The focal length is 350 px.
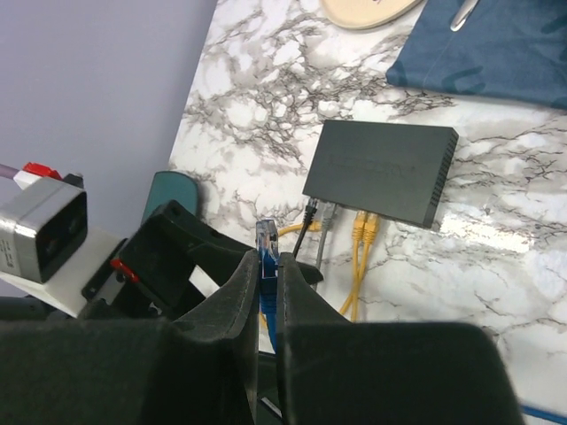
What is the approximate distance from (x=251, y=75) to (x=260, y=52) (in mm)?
42

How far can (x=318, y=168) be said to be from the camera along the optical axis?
43.0 centimetres

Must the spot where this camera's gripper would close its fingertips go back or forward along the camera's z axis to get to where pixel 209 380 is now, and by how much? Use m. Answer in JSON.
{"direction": "back", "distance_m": 0.100}

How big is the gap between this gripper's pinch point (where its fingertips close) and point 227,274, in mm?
115

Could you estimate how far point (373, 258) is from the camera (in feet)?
1.274

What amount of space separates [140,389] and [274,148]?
0.510m

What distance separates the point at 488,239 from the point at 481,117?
0.121m

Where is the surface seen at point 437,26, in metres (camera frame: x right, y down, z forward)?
(0.167, -0.208, 0.381)

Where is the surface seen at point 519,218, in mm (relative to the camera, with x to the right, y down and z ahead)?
(206, 3, 304)

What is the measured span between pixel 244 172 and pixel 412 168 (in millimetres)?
287

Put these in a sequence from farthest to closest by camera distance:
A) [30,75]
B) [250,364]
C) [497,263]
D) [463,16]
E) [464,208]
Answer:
[30,75] → [463,16] → [464,208] → [497,263] → [250,364]

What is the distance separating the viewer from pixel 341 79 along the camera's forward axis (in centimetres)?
46.5

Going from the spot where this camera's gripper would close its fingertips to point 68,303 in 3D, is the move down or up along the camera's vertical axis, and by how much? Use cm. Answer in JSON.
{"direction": "down", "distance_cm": 3.0}

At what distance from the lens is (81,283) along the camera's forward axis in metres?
0.199

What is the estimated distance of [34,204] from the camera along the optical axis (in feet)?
0.551

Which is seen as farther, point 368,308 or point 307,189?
point 307,189

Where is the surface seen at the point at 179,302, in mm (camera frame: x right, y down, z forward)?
(-75, 62, 243)

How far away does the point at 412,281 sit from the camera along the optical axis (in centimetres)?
35.6

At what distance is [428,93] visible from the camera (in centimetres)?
38.1

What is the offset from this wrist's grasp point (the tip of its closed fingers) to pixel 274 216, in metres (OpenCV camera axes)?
(-0.011, -0.017, 0.351)

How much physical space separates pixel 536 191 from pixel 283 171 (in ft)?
1.004

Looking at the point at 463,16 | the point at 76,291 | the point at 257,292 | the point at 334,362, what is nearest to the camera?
the point at 334,362

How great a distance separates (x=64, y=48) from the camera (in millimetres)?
589

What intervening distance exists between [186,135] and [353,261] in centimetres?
46.9

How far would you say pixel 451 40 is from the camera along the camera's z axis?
1.197 ft

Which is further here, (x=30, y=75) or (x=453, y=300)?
(x=30, y=75)

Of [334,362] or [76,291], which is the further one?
[76,291]
